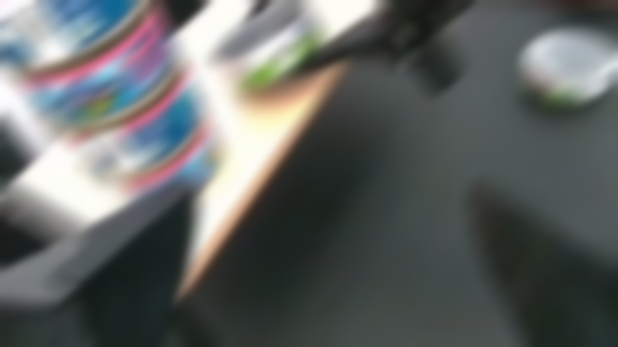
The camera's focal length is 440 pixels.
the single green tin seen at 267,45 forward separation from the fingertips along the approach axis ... 8.5in
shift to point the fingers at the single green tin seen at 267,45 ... Left by 1.0in, up by 0.1in
